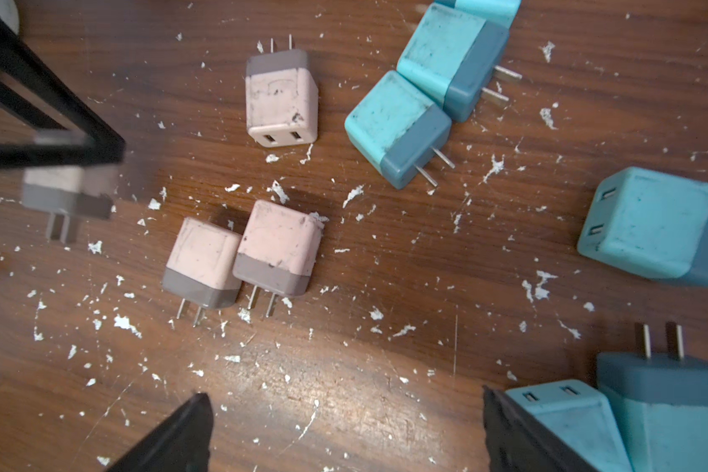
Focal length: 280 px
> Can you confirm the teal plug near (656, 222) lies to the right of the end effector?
yes
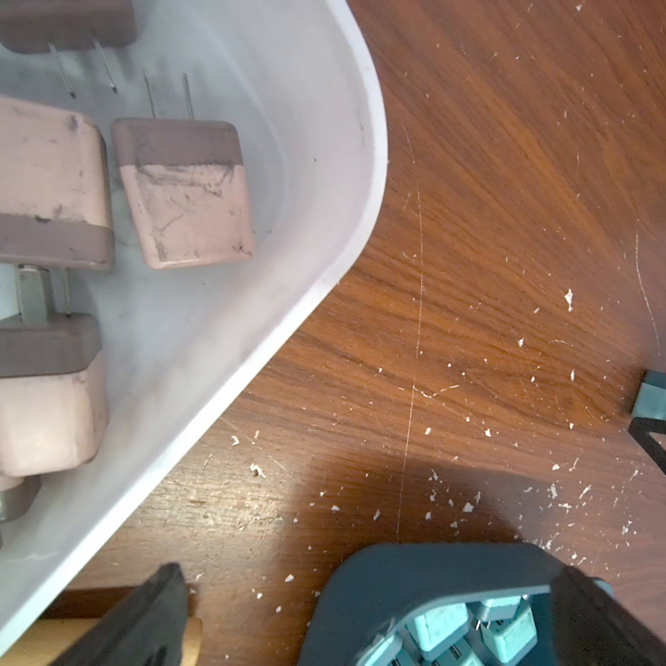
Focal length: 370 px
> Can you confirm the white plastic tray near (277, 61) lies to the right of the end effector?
no
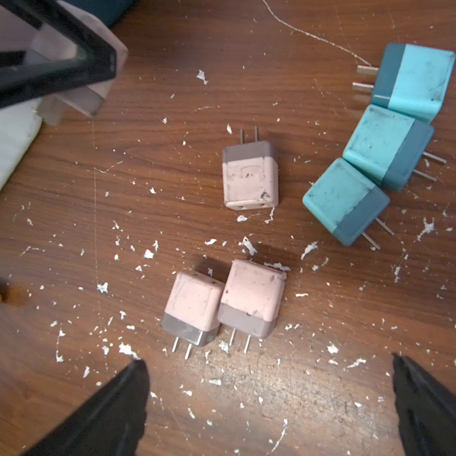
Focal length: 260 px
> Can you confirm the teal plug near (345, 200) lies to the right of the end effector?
yes
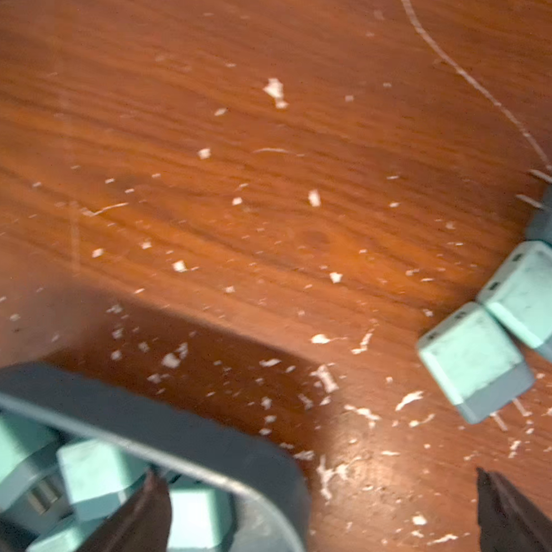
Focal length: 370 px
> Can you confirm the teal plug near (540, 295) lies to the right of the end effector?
yes
